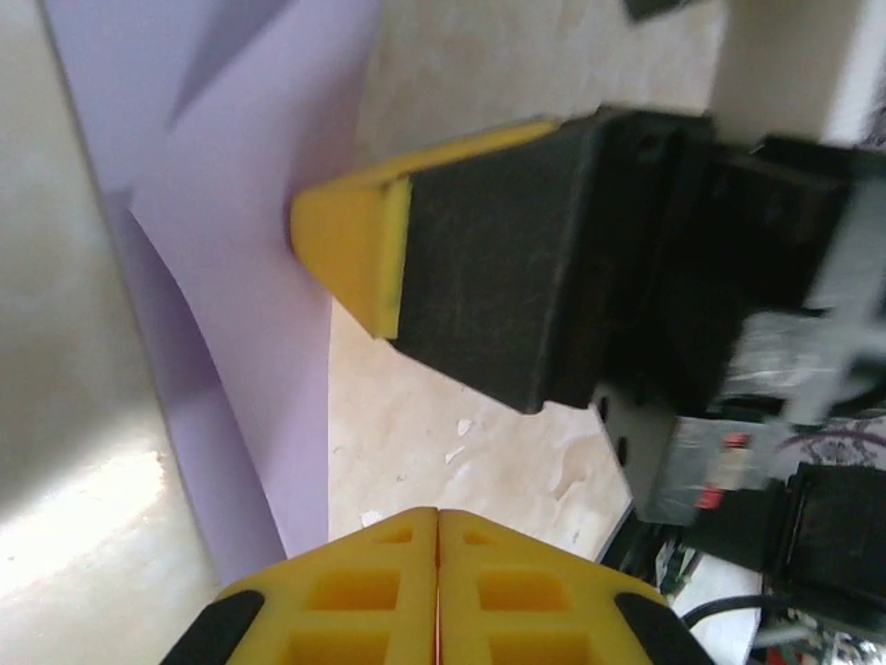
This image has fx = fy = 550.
Relative to the gripper, where exactly is the paper at (236,277): left/right, above/below, ahead/behind?
1.8 in left; 1.2 in up; 1.8 in forward
